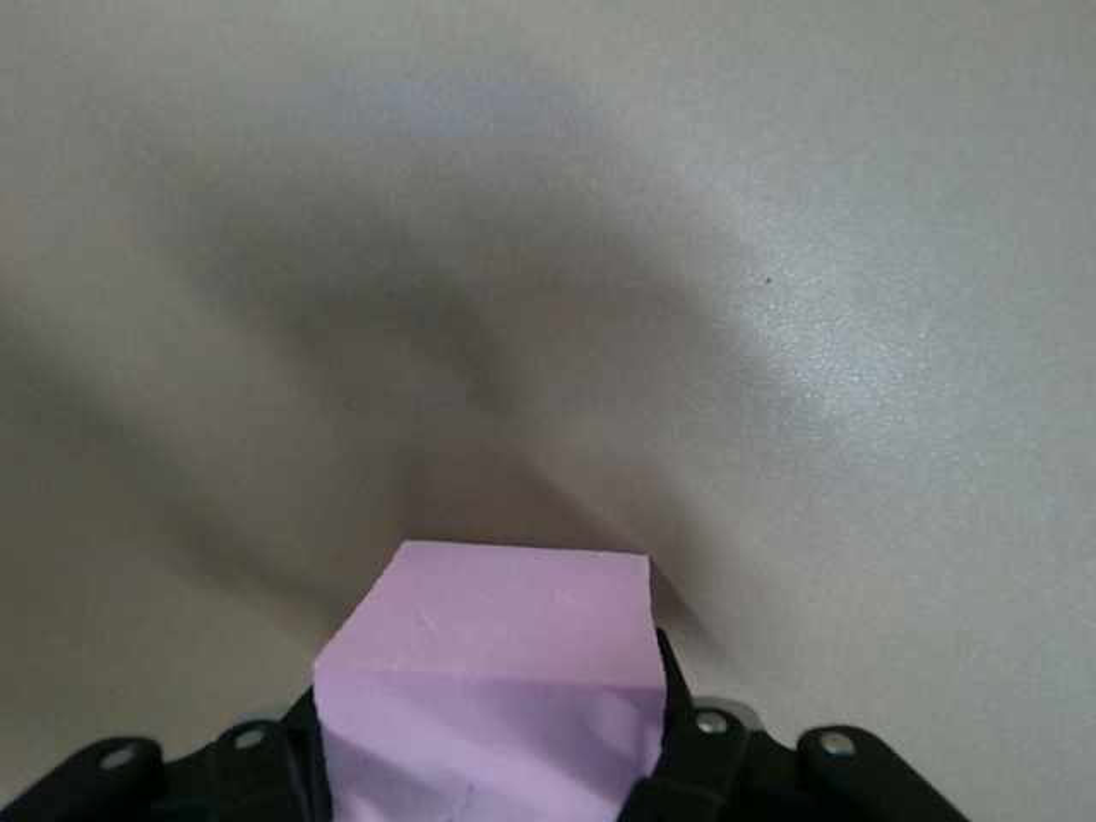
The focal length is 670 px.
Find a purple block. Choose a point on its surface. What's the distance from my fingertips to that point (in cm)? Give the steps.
Where the fingertips would meet: pixel (508, 654), depth ≈ 16.4 cm
Purple block: pixel (492, 684), depth ≈ 11.2 cm
Forward = object depth - fingertip depth = 11.2 - 16.4 = -5.2 cm
Right of the fingertips ≈ 0.1 cm
Down from the fingertips ≈ -1.4 cm
Distance = √(forward² + right² + down²) = √((-5.2)² + 0.1² + (-1.4)²) = 5.4 cm
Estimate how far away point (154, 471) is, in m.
0.176
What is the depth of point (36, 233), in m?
0.167
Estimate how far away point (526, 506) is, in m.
0.164
